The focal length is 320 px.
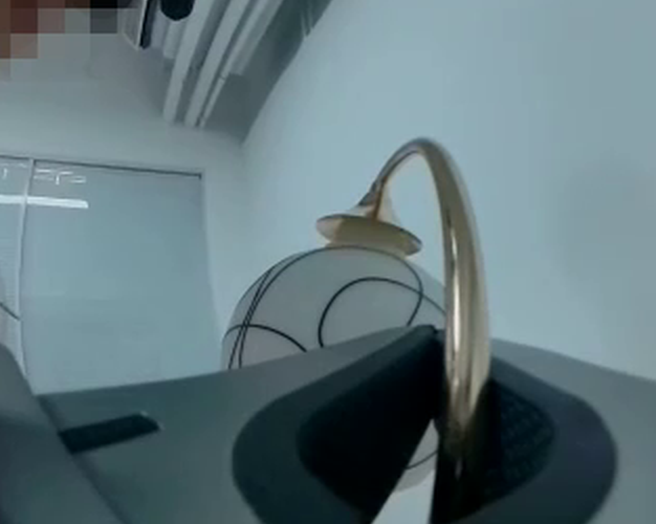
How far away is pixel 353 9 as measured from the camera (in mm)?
1059

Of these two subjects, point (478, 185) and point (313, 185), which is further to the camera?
point (313, 185)

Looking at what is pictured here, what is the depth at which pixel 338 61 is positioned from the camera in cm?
115.9

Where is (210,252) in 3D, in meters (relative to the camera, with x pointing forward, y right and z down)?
(2.092, -0.737, -0.040)

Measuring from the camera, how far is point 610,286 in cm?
45.2

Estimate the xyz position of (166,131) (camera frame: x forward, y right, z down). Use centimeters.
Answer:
(211.1, -117.0, -82.7)

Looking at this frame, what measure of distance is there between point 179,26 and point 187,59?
20.2 centimetres

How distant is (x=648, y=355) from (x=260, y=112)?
85.86 inches

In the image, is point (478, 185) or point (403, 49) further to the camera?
point (403, 49)

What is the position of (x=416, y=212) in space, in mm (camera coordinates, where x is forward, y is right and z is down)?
(854, 240, -132)

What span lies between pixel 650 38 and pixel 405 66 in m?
0.701

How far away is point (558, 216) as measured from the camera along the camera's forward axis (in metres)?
0.521

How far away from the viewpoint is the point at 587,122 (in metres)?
0.428

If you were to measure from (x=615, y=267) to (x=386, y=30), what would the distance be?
1.018 m

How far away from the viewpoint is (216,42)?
1515 millimetres

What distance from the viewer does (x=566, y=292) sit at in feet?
1.741

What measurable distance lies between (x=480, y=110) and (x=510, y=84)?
0.098m

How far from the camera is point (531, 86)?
1.680ft

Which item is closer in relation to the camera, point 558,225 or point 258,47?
point 558,225

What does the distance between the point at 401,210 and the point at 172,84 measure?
1764 mm

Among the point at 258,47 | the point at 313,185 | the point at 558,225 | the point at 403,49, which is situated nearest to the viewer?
the point at 558,225

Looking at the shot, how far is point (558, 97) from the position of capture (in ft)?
1.529

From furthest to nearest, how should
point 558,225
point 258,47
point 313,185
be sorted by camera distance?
point 258,47 > point 313,185 > point 558,225
